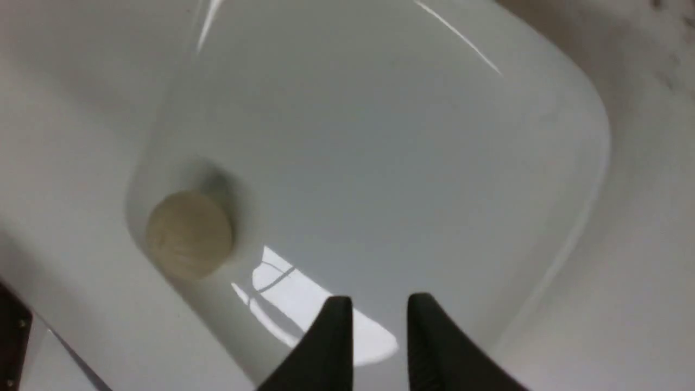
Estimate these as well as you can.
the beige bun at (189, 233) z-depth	0.328 meters
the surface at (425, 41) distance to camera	0.242 meters
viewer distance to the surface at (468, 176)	0.251 meters
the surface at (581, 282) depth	0.226 meters
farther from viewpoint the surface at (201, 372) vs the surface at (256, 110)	The surface at (201, 372)
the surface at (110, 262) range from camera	0.412 meters
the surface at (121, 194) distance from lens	0.387 meters
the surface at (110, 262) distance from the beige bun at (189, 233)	0.127 meters
